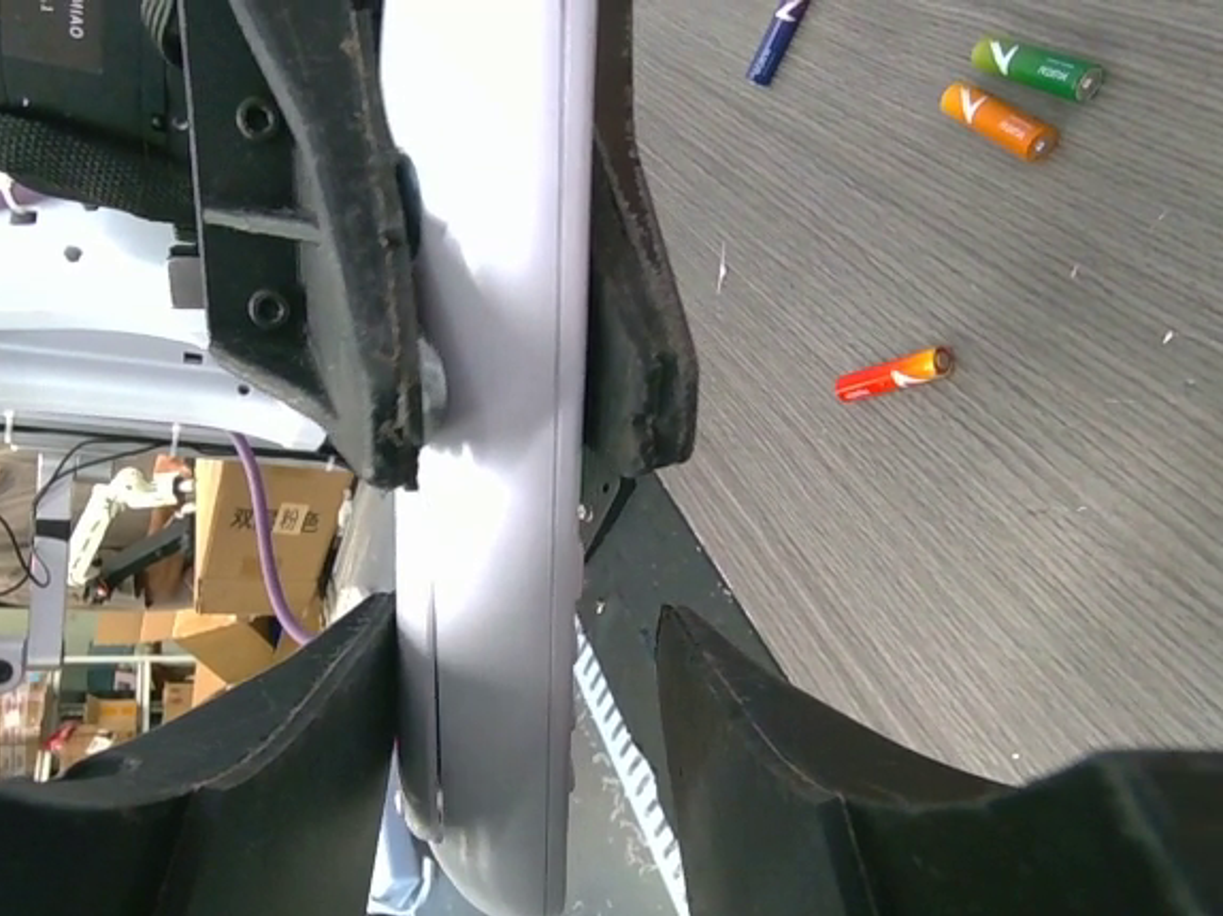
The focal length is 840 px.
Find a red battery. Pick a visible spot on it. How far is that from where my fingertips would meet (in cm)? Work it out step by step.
Where the fingertips would meet: at (528, 611), depth ≈ 14.9 cm
Red battery: at (921, 367), depth ≈ 27.2 cm
Forward = object depth − fingertip depth = 27.2 − 14.9 = 12.3 cm
Right of the fingertips ≈ 12.6 cm
Down from the fingertips ≈ -6.5 cm
Total distance = √(forward² + right² + down²) = √(12.3² + 12.6² + (-6.5)²) = 18.8 cm
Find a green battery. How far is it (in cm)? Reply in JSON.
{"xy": [1064, 75], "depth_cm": 23.6}
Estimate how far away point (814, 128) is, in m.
0.335
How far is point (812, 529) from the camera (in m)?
0.324
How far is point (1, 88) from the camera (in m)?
0.183
